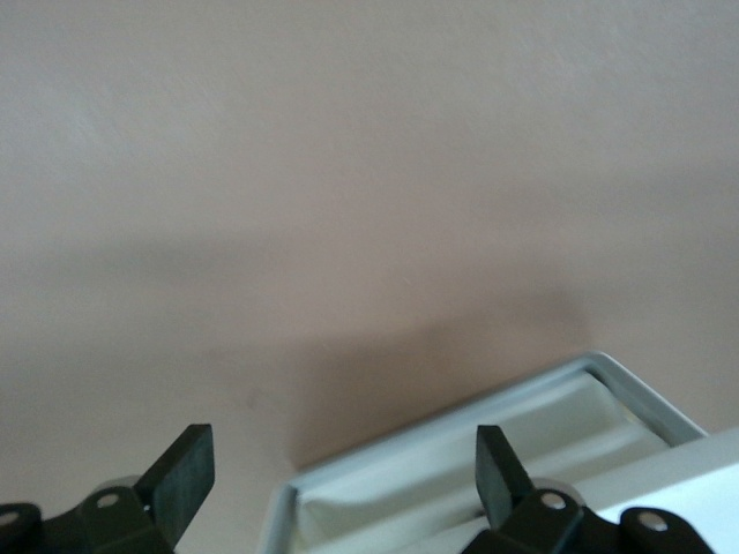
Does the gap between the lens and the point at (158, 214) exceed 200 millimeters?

yep

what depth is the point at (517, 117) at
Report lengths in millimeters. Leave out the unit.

298

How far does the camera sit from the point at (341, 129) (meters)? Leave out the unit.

0.301

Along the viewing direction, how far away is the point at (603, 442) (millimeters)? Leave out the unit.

269

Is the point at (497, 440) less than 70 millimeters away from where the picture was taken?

nope

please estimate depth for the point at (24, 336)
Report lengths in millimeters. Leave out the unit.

345

